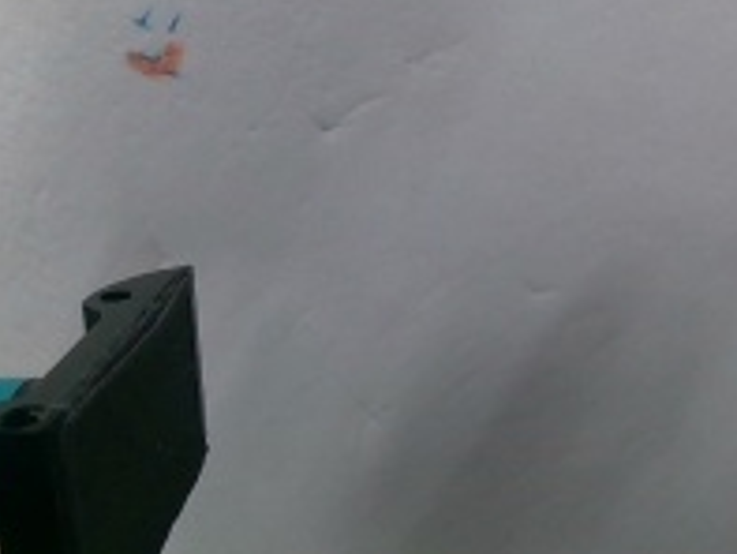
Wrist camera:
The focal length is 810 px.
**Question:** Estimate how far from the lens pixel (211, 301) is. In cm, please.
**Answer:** 14 centimeters from the camera.

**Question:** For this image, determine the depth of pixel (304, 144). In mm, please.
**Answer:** That's 133 millimeters.

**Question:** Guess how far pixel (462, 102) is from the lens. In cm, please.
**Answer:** Maybe 13 centimeters.

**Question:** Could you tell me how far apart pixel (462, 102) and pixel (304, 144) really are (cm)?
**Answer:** ~3 centimeters

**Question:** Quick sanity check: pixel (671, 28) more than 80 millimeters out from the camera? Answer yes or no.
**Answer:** Yes.

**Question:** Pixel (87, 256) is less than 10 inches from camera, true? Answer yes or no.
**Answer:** Yes.

